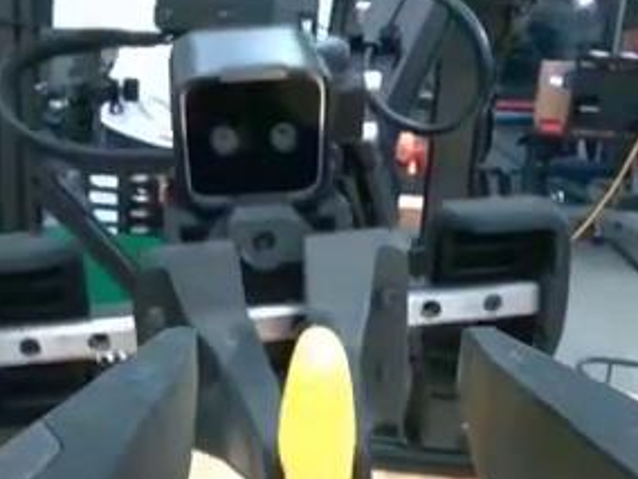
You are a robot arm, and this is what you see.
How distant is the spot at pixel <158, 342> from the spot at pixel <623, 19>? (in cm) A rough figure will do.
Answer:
My estimate is 466 cm.
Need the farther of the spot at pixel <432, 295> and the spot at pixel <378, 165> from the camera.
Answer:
Farther: the spot at pixel <378, 165>
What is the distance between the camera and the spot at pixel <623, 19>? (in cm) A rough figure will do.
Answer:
Somewhere near 423 cm.
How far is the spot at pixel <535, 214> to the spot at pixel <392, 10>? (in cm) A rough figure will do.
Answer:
roughly 25 cm
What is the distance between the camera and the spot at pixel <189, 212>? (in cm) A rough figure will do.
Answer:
It's about 23 cm away.
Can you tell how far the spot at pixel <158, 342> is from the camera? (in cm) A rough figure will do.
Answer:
Around 10 cm.
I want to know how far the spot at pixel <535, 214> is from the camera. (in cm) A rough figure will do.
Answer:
Looks like 22 cm.
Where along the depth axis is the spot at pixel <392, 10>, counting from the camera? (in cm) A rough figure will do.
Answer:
The camera is 44 cm from the spot at pixel <392, 10>.
